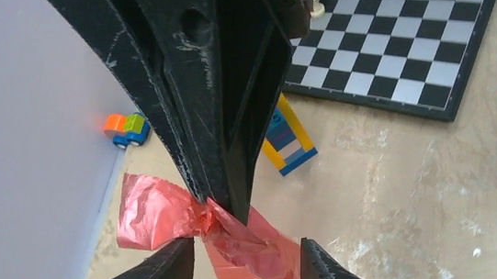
### Give me the fingertip distance to the red sack.
Around 10 mm.

